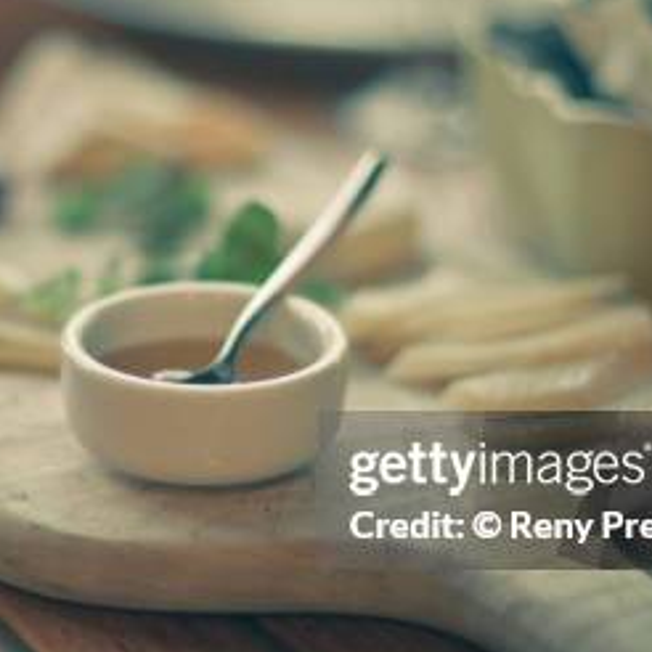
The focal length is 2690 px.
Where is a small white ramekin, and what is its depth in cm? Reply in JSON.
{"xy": [202, 409], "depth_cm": 65.5}
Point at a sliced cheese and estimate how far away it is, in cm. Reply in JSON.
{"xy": [526, 345], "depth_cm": 71.9}
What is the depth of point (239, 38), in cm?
99.4
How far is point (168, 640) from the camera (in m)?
0.641
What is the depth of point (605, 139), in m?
0.757
